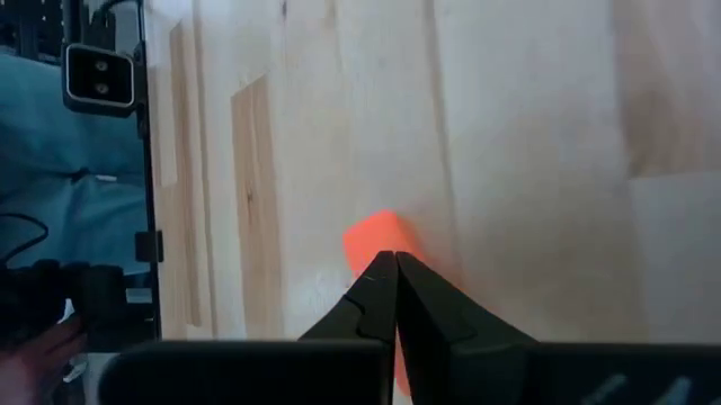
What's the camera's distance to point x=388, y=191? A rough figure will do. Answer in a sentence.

Seen from the camera, point x=388, y=191 lies at a depth of 127 millimeters.

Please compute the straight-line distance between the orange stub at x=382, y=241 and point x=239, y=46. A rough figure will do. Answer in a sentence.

A straight line from the orange stub at x=382, y=241 to point x=239, y=46 would be 141 millimeters long.

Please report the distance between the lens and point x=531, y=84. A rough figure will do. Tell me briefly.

The camera depth at point x=531, y=84 is 94 millimeters.

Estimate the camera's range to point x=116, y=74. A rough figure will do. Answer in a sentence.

The estimated depth of point x=116, y=74 from the camera is 288 millimeters.

